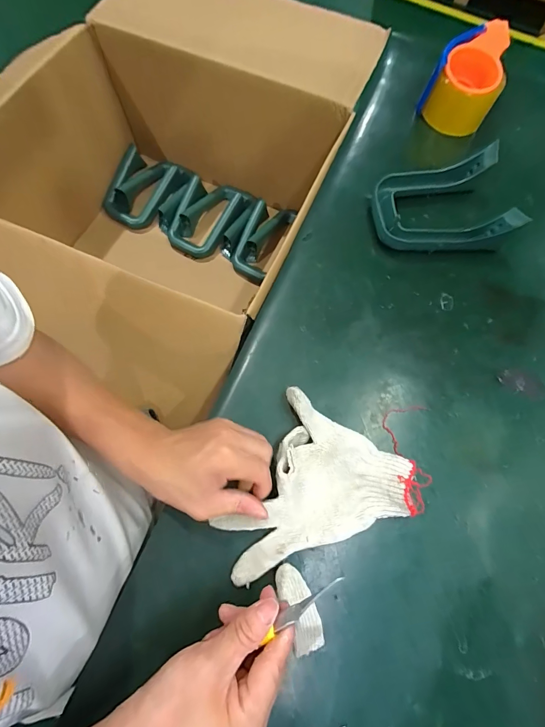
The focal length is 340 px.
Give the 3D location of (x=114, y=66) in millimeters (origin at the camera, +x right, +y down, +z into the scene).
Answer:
(-264, -499, 600)

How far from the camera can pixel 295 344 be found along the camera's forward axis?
40.9 cm

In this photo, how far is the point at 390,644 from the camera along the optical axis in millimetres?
308

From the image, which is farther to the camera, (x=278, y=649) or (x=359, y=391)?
(x=359, y=391)

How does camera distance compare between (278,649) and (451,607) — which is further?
(451,607)

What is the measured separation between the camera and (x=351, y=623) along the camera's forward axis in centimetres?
31.6

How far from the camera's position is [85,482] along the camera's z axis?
291 mm

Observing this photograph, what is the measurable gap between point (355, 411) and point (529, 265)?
303mm

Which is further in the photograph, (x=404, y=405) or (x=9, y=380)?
(x=404, y=405)

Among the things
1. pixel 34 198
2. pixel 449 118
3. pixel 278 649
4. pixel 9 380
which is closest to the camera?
pixel 278 649

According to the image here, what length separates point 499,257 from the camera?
1.445 ft

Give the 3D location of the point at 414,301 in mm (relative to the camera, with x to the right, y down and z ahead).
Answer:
(176, -76, 424)

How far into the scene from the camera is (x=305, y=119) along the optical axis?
569mm

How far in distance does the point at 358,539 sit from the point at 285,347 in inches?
8.59

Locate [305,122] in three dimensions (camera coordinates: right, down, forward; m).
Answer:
(0.055, -0.393, 0.573)

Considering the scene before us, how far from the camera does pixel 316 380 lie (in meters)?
0.394

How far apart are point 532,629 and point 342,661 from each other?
176 millimetres

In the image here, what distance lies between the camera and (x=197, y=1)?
0.599 meters

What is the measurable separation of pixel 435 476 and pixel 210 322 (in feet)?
1.031

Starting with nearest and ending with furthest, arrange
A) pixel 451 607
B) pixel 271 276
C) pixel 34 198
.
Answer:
pixel 451 607
pixel 271 276
pixel 34 198

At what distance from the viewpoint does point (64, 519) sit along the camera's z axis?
0.856ft

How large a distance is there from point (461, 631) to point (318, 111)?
2.301ft

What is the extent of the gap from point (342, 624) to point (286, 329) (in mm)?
307
